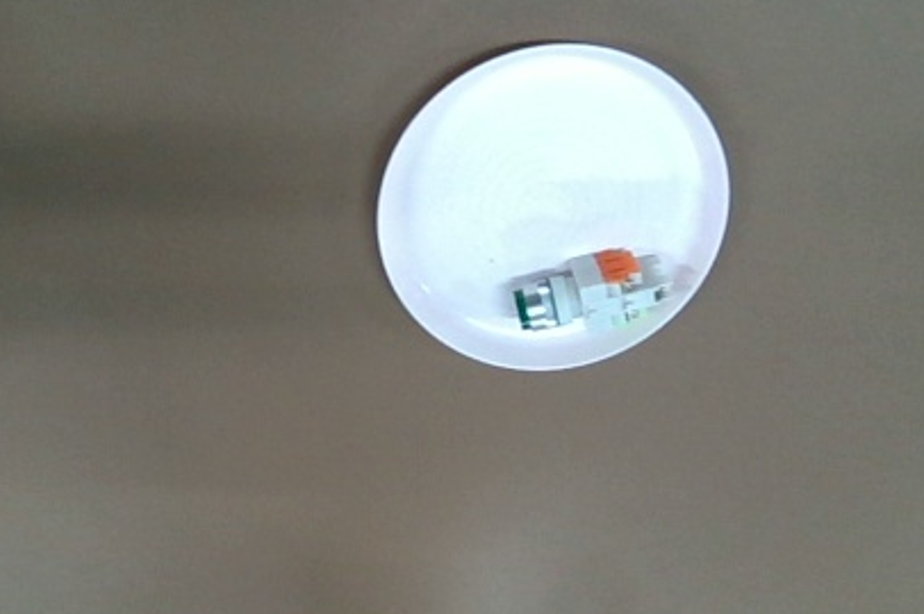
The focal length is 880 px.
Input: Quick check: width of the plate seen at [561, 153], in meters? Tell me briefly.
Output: The estimated width of the plate seen at [561, 153] is 0.19 m.
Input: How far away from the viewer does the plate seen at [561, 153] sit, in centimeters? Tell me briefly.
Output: The plate seen at [561, 153] appears at a camera distance of 46 cm.
